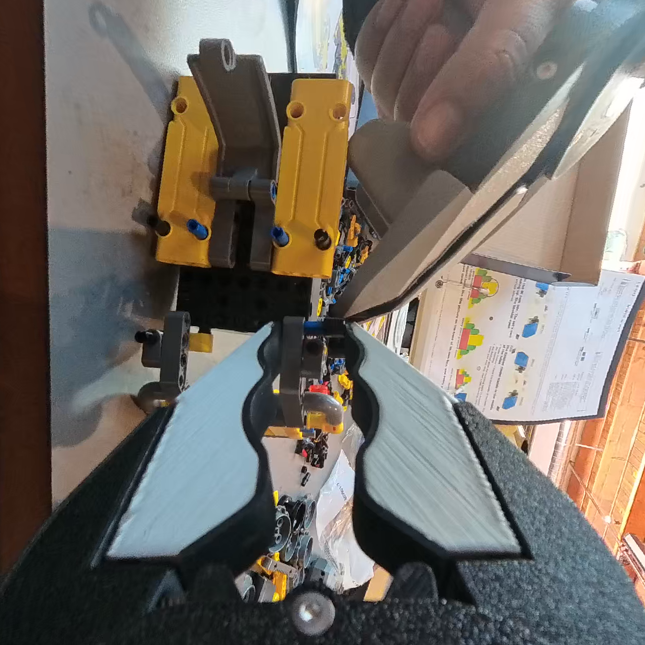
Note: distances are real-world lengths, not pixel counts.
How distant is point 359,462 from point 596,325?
32.11 inches

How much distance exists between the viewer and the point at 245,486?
0.070 meters

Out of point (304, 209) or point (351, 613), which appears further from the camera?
point (304, 209)

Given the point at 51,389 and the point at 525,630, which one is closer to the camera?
the point at 525,630

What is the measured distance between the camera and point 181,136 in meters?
0.160

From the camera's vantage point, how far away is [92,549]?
0.191 ft

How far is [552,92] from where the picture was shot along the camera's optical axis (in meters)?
0.125

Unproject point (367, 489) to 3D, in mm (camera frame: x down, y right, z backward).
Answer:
(32, 9, -71)

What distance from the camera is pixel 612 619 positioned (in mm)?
51

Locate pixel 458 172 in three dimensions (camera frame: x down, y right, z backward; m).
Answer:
(-0.049, 0.045, -0.137)

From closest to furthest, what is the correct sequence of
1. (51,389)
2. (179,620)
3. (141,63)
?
1. (179,620)
2. (51,389)
3. (141,63)

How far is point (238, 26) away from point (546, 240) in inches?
21.95

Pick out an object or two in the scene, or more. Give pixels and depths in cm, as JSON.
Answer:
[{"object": "open cardboard box", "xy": [552, 226], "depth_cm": 61.2}]

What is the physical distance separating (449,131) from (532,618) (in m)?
0.144

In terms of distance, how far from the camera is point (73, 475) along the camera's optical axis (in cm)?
14.0

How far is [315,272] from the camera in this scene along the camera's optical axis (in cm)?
14.6

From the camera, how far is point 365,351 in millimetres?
117

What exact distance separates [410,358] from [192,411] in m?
0.580
